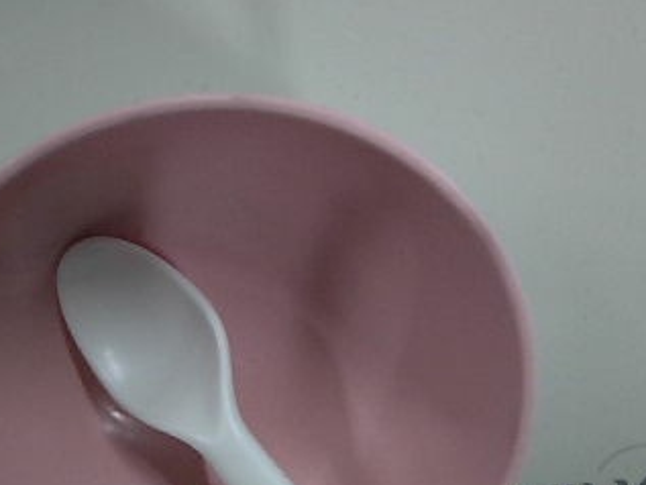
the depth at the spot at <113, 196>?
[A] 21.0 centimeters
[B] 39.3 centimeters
[A]
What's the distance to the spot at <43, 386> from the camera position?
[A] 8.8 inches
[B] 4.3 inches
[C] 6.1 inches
[A]
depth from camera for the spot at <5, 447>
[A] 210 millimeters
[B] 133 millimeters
[A]
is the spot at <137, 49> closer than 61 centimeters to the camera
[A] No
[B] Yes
[B]
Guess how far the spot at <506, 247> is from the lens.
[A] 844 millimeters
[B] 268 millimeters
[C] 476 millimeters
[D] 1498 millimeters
[B]
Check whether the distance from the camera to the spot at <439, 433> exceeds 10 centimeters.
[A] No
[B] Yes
[B]
